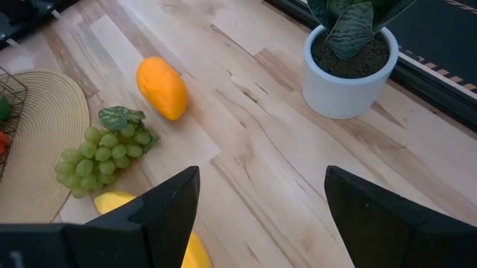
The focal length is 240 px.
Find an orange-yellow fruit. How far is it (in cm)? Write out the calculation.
Position in the image: (161, 85)
Edges: (149, 100), (177, 73)
Size in pixels = sqrt((177 - 149)**2 + (100 - 73)**2) = 39 px
True size ~ 5.2 cm
Depth = focal length * true size / size in pixels = 240 * 5.2 / 39 = 32.0 cm
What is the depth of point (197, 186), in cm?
10.0
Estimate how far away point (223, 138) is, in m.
0.32
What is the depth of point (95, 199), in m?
0.32
